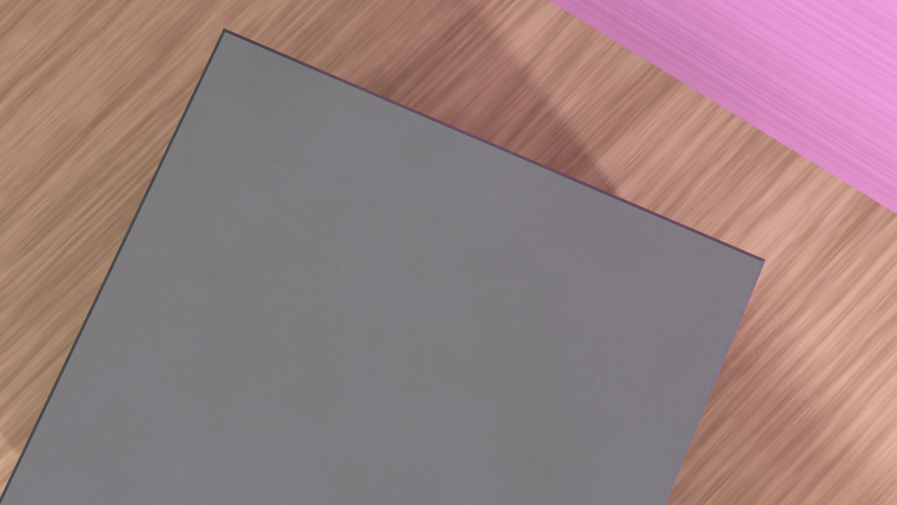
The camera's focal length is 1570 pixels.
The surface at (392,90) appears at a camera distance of 381 mm.
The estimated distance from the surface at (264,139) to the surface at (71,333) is 96 mm.
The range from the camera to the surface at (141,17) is 384 mm.
